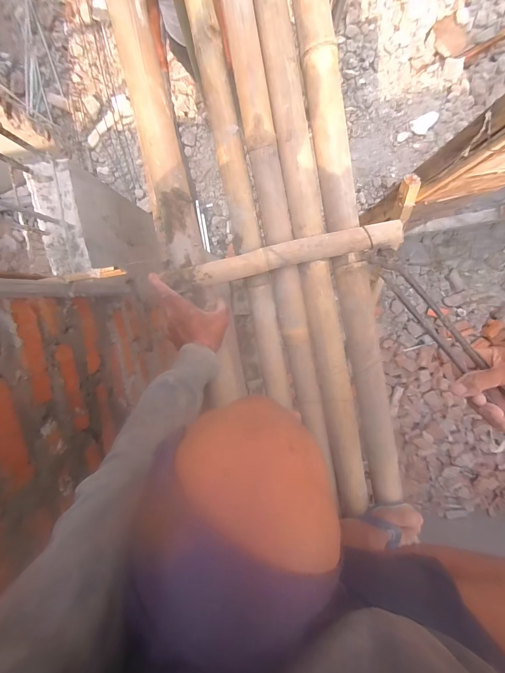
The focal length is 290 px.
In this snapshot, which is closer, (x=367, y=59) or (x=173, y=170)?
(x=173, y=170)

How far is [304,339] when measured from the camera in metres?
0.546

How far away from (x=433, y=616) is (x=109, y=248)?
2.626ft

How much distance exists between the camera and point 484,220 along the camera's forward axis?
81.38 inches

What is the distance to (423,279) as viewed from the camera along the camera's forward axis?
2.370 m

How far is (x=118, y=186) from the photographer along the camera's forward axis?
2.247 m

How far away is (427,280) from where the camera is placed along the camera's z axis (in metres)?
2.378

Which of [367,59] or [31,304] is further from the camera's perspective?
[367,59]

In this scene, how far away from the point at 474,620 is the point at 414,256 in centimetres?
248.6

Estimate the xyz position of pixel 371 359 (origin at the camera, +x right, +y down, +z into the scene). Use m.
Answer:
(0.217, 0.041, 0.532)

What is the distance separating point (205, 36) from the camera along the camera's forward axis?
0.455 metres

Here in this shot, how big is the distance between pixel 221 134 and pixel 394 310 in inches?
86.25

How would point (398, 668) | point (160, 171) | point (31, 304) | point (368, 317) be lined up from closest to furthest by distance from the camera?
point (398, 668) → point (31, 304) → point (160, 171) → point (368, 317)

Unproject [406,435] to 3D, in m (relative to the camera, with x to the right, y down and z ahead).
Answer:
(1.241, 0.799, 2.346)

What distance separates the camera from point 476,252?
7.448 feet

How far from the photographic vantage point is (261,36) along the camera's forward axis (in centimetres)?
45.7

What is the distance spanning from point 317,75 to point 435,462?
2.713 metres

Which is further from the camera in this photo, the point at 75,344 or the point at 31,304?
the point at 75,344

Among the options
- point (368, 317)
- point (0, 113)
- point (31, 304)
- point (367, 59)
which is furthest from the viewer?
point (367, 59)

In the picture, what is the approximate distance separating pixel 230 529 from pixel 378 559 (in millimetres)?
328

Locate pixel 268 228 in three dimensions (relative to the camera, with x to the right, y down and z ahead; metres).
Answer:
(0.028, -0.188, 0.510)

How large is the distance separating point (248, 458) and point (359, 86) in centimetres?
277.0

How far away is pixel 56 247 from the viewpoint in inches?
23.36
